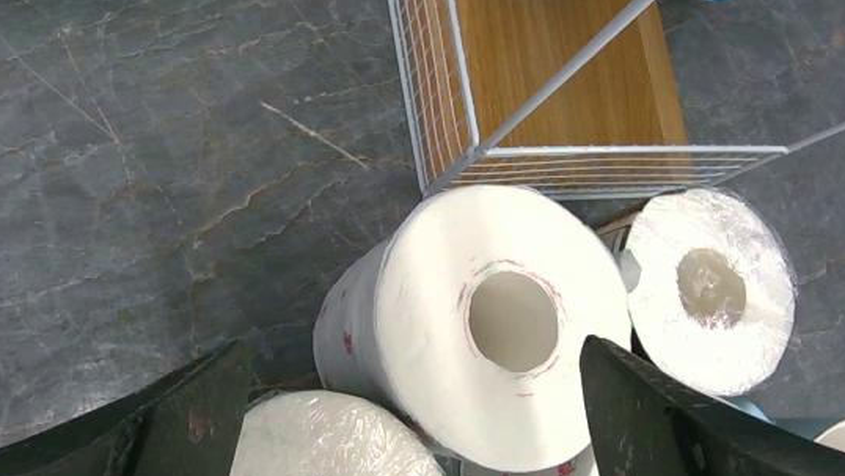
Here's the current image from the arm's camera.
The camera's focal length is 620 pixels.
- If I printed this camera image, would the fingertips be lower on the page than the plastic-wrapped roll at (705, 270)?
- Yes
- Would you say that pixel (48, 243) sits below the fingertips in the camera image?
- No
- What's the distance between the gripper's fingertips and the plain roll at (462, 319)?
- 78 millimeters
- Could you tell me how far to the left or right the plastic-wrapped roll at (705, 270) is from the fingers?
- Right 135 millimeters
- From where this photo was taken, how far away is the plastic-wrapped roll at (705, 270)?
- 285 millimeters
